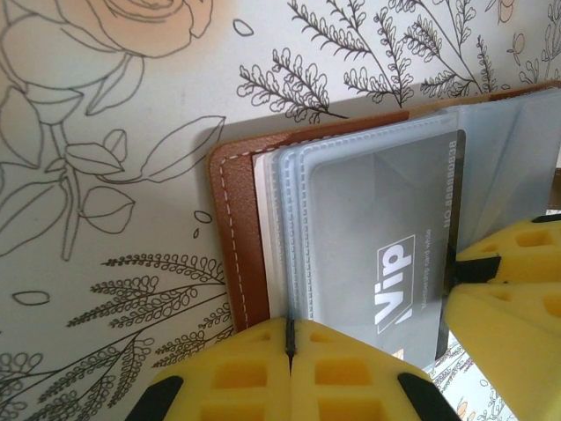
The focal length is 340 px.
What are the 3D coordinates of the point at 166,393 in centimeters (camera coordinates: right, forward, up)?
(-1.9, 5.8, -3.1)

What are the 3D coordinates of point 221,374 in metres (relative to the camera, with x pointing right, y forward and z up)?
(-0.012, 0.070, -0.034)

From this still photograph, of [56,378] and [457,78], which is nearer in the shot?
[56,378]

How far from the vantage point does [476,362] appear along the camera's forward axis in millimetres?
102

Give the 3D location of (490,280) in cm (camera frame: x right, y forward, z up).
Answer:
(7.1, 11.5, -2.4)

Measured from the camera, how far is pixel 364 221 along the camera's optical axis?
90mm

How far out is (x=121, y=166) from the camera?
6.5 centimetres

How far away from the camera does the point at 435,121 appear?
0.317ft

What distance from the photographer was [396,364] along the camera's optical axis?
2.58 inches

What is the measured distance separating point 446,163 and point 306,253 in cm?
5.5

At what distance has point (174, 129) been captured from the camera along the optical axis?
6.8cm

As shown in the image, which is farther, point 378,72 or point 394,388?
point 378,72

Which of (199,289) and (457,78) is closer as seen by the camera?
(199,289)

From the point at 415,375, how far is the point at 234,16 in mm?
77

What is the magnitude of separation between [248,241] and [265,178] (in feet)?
0.049

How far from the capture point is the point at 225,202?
0.244ft

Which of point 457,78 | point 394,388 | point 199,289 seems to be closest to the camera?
point 394,388

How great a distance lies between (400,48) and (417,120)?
0.021m

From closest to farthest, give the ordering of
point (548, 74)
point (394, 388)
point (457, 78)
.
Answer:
point (394, 388) < point (457, 78) < point (548, 74)

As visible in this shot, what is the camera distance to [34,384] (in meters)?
0.066

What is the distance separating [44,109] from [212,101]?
0.029m

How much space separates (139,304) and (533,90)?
0.163 meters

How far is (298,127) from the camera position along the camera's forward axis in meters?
0.083
